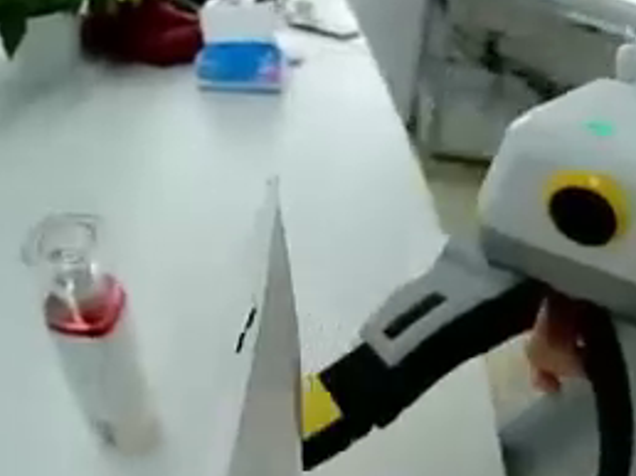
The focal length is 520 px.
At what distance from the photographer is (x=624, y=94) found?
0.141 meters

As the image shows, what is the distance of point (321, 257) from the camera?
1.572 ft

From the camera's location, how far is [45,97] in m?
0.748

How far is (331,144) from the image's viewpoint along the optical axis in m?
0.662

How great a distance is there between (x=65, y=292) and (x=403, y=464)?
23.8 centimetres

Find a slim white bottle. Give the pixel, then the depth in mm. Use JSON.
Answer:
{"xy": [89, 329], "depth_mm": 227}

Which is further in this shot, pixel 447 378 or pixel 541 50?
pixel 541 50

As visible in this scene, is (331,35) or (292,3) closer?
(331,35)

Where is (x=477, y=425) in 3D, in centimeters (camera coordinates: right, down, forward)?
(12.0, 13.1, 35.1)

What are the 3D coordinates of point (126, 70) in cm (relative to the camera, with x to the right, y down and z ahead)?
(-32.5, -30.4, 84.6)

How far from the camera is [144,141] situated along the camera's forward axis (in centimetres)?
63.3

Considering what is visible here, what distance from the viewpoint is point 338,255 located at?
1.596 ft

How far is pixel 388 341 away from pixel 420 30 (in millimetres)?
2196

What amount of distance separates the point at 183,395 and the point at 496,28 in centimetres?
203.3

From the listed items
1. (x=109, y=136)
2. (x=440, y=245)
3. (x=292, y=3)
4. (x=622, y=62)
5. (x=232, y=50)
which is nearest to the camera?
(x=622, y=62)

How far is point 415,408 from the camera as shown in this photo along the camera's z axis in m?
0.358

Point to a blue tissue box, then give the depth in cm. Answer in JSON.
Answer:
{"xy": [240, 57], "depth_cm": 75.9}

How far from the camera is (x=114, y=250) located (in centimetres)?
45.9

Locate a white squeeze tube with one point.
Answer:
(252,395)

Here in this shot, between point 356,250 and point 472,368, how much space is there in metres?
0.161
